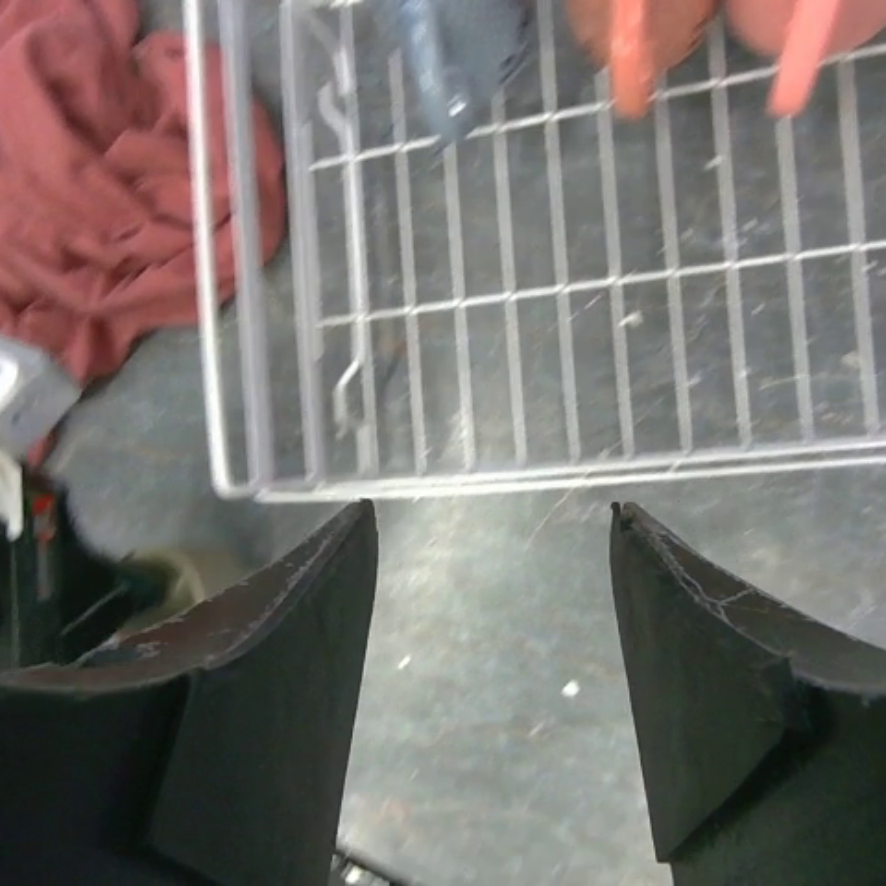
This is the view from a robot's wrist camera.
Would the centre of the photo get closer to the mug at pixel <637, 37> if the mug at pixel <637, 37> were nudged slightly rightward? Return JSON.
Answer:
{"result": "no"}
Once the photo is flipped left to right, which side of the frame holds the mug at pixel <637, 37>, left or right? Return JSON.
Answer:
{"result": "left"}
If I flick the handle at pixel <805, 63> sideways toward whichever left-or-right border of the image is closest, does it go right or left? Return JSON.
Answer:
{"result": "right"}
